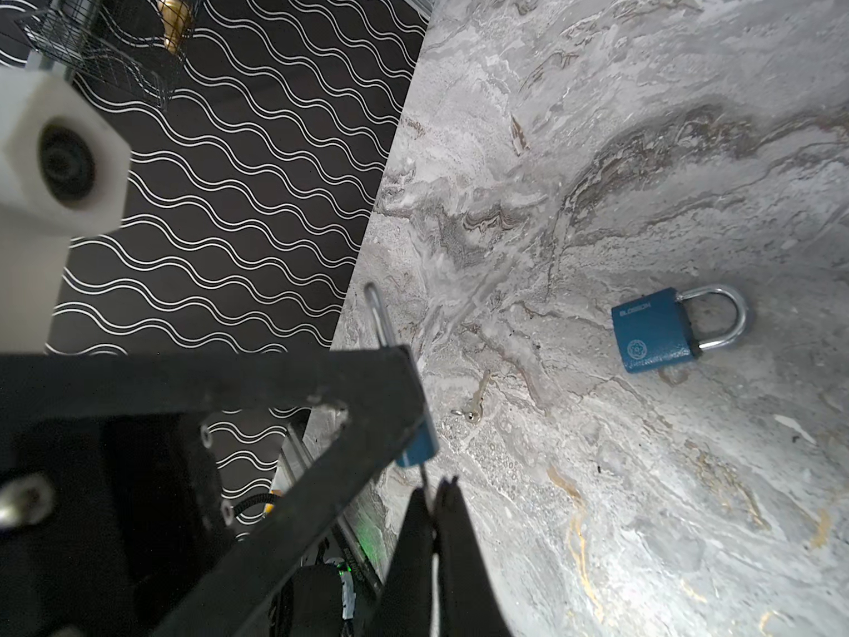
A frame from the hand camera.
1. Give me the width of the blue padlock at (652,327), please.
Roughly 3.6 cm.
